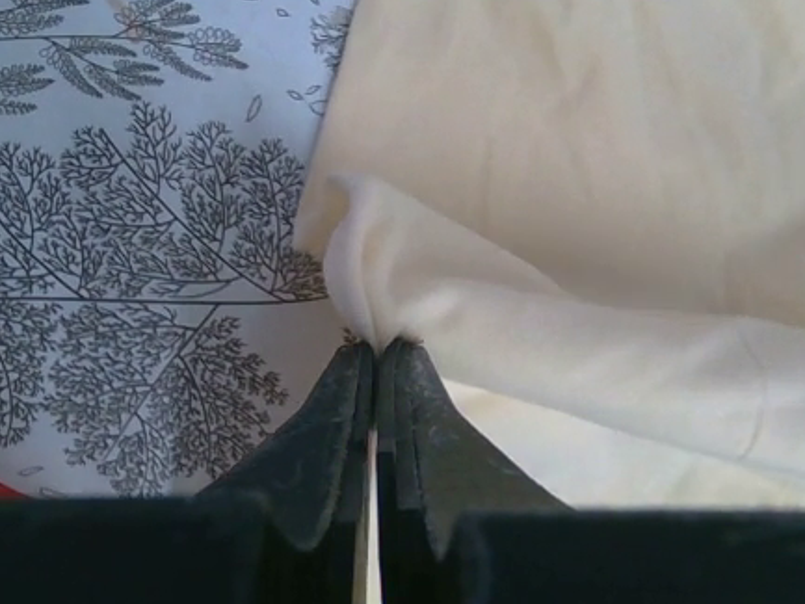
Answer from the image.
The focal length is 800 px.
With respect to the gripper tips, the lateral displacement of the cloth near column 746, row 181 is five inches to the right.
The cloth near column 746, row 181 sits ten inches from the camera.
